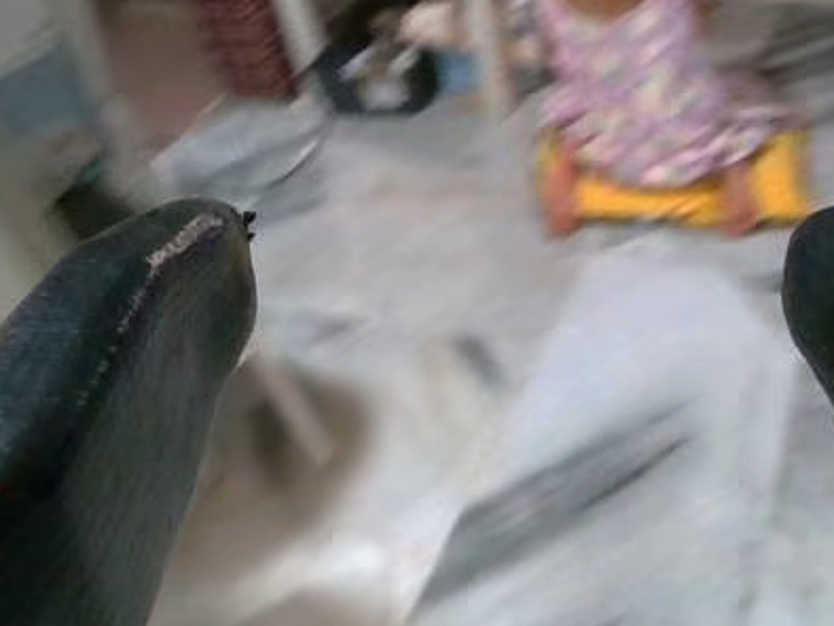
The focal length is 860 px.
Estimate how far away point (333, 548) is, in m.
0.934
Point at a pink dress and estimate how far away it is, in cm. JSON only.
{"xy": [644, 108], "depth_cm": 112.4}
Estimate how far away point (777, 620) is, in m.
0.801
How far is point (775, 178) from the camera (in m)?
1.192
